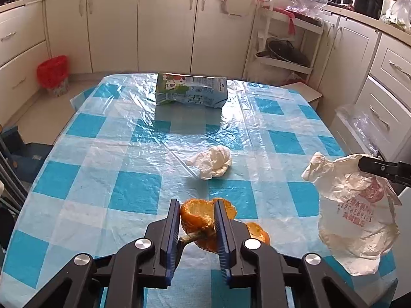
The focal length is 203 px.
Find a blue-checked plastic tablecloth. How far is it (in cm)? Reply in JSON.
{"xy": [137, 150], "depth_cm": 27.1}
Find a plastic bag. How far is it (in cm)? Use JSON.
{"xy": [356, 213], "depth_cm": 16.5}
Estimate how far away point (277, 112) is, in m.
0.380
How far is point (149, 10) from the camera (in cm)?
100.8
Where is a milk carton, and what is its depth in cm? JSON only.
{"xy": [191, 90], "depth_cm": 32.9}
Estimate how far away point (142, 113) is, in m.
0.335
